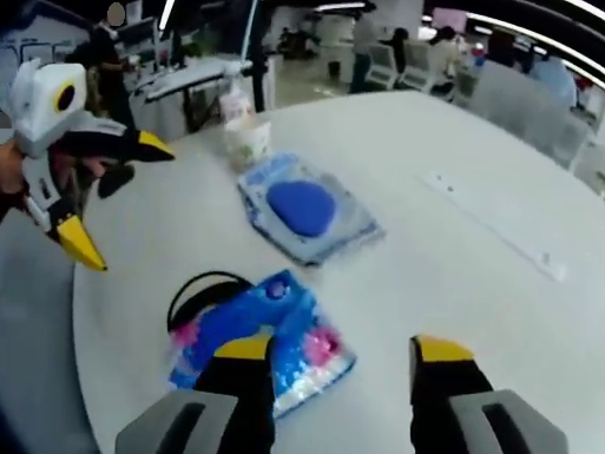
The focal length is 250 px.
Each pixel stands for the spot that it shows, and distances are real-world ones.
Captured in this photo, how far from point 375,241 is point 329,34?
5375mm

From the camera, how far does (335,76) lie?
3.967 m

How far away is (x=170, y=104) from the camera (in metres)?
1.410

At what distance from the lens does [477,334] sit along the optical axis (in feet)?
0.612

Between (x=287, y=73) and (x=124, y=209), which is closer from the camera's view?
(x=124, y=209)

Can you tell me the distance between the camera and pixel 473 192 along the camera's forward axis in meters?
0.348

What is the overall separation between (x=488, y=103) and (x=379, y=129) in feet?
2.441

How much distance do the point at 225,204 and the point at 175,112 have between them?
157.5 centimetres

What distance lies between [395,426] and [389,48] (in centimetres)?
297.9

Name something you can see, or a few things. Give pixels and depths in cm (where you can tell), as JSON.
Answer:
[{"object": "tape ring", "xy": [201, 300]}, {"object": "cup", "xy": [247, 137], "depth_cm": 35.1}, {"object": "tissue pack", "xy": [295, 321], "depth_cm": 16.5}, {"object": "pouch", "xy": [306, 208], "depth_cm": 31.4}]

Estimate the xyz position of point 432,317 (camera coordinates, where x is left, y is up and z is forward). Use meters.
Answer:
(-0.124, -0.090, 0.209)

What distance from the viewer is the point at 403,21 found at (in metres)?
2.982

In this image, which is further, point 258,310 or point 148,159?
point 148,159

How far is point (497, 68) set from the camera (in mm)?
670

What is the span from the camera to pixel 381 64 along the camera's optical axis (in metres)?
2.306

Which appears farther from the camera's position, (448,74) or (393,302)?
(448,74)

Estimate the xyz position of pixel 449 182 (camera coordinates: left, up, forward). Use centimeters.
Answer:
(-24.8, 7.8, 36.8)

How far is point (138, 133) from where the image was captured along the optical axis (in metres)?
0.212
